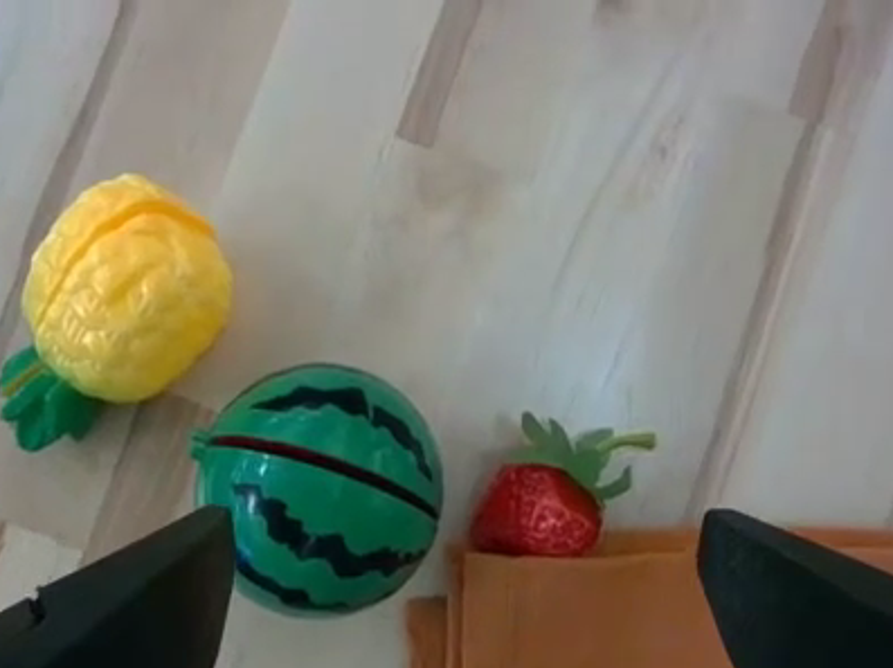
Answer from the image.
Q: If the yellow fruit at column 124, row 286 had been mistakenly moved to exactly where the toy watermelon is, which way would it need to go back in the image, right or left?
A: Left.
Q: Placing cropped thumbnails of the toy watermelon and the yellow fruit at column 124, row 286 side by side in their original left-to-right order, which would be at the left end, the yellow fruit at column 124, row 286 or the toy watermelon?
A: The yellow fruit.
